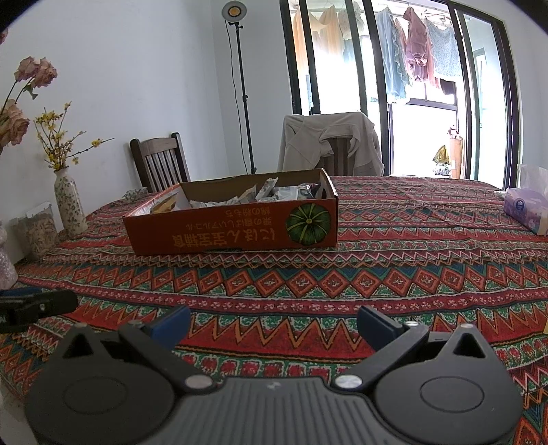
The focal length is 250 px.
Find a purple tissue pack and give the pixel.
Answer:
(526, 209)

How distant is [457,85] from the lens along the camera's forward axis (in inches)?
92.80

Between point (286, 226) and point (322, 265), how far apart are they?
0.071 metres

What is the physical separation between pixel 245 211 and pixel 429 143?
3.846 meters

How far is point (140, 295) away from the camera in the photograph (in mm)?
278

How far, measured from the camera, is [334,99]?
185.2 centimetres

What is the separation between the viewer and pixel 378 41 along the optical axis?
146.9 cm

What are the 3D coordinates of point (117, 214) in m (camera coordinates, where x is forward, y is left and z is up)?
(0.660, 0.475, 0.098)

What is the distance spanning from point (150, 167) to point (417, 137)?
3.486 meters

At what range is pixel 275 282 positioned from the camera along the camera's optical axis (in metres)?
0.284

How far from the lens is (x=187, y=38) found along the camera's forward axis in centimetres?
119.5

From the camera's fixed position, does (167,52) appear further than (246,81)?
No

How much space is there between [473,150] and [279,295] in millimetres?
2549

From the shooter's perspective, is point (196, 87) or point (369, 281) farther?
point (196, 87)

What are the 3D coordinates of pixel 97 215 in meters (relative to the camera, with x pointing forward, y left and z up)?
(0.679, 0.580, 0.101)

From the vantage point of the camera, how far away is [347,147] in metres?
1.179

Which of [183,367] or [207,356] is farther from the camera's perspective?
[207,356]

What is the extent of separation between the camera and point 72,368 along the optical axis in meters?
0.047
